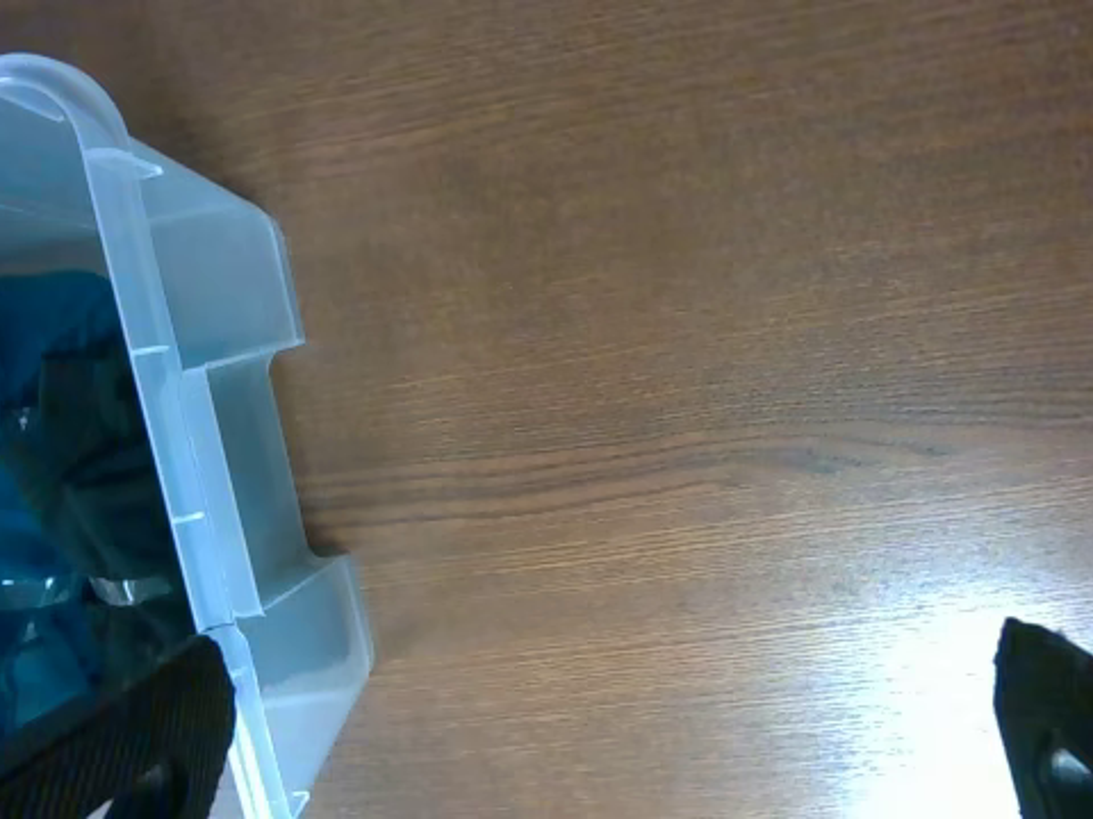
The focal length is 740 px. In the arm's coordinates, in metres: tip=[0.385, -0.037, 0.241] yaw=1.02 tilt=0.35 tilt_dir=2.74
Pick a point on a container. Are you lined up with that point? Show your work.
Container: at (12, 185)
Spot straight below the gripper: (612, 436)
Offset right in the image ≈ -0.219 m
Offset up in the image ≈ 0.100 m
Image right, in the arm's axes = (cos(yaw), sin(yaw)) = (cos(1.02), sin(1.02)) = (0.523, 0.852)
Image up, in the arm's axes = (-sin(yaw), cos(yaw)) = (-0.852, 0.523)
Move = offset right × image right + offset up × image up = -0.219 × (0.523, 0.852) + 0.100 × (-0.852, 0.523) = (-0.200, -0.134) m
Target = tip + move = (0.385, -0.037) + (-0.200, -0.134) = (0.185, -0.171) m
Distance to move = √((-0.200)² + (-0.134)²) = 0.241 m
Lined up (within 0.02 m)? 0.241 ≥ 0.02, so no
